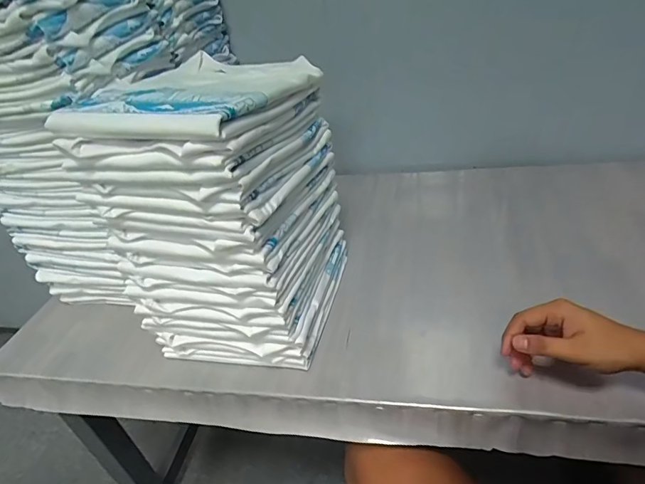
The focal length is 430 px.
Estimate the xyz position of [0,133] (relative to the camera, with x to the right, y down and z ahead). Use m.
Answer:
(-0.438, -0.147, 0.582)

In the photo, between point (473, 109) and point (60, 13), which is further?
point (473, 109)

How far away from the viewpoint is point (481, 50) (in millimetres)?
581

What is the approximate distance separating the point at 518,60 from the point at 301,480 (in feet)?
3.426

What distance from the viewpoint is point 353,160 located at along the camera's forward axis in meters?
1.215

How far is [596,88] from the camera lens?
75.9 centimetres

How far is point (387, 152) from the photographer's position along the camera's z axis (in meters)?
1.117

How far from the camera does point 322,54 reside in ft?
2.932

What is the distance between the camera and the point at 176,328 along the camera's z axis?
58.6 centimetres

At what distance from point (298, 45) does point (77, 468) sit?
1.243 metres

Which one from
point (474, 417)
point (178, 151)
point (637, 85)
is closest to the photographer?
point (178, 151)

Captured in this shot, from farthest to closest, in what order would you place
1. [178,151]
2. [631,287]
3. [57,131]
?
1. [631,287]
2. [57,131]
3. [178,151]

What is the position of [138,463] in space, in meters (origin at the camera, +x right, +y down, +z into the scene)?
(-0.395, 0.474, 0.918)

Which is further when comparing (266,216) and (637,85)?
(637,85)

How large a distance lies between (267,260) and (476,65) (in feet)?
1.421

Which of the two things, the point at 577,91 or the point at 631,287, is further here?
the point at 577,91

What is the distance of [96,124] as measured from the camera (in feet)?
1.455

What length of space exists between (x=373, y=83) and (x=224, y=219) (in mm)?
548

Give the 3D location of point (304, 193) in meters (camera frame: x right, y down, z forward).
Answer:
(-0.025, -0.066, 0.579)

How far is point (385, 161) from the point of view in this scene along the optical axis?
1157 millimetres

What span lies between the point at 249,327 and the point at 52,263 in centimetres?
38.3

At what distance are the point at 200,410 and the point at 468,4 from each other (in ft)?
1.928

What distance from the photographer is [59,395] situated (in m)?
0.649
